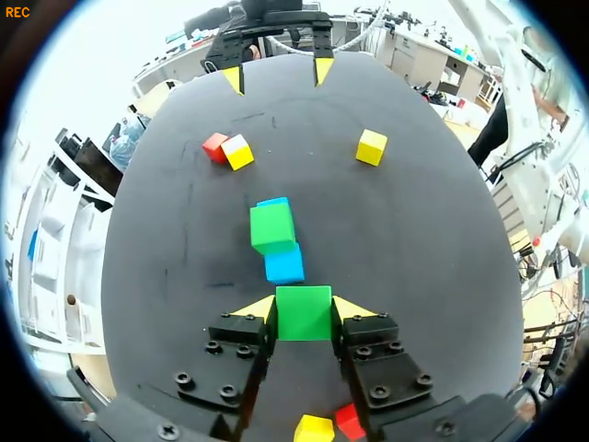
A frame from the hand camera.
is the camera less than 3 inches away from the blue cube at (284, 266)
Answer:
No.
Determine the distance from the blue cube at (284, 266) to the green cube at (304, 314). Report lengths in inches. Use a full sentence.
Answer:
A straight line from the blue cube at (284, 266) to the green cube at (304, 314) would be 2.6 inches long.
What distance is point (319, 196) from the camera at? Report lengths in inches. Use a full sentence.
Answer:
From the lens, point (319, 196) is about 8.5 inches away.
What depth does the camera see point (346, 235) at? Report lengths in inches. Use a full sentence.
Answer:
The distance between the lens and point (346, 235) is 7.7 inches.
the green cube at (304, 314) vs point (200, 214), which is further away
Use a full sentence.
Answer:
In this photo, of the green cube at (304, 314) and point (200, 214), the more distant one is point (200, 214).
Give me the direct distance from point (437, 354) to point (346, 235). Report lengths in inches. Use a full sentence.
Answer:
Point (346, 235) lies at a distance from point (437, 354) of about 6.8 inches.
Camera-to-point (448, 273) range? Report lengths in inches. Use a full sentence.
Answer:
From the viewpoint of this photo, point (448, 273) is 6.7 inches away.
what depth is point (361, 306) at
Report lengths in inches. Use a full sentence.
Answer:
From the viewpoint of this photo, point (361, 306) is 6.6 inches away.
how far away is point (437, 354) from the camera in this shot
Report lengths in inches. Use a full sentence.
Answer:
From the viewpoint of this photo, point (437, 354) is 5.3 inches away.
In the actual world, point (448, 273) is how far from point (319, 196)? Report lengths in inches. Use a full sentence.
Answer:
Point (319, 196) lies at a distance from point (448, 273) of about 6.9 inches.
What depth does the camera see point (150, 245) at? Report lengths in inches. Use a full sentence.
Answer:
Seen from the camera, point (150, 245) lies at a depth of 8.1 inches.
